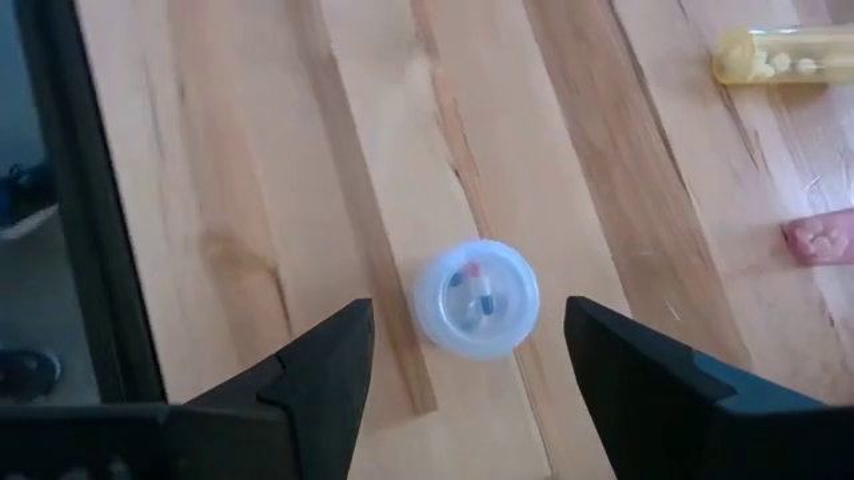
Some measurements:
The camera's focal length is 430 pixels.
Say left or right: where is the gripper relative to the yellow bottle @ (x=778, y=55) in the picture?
left

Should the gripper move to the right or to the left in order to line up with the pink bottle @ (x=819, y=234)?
right

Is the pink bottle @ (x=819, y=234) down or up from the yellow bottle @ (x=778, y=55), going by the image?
down

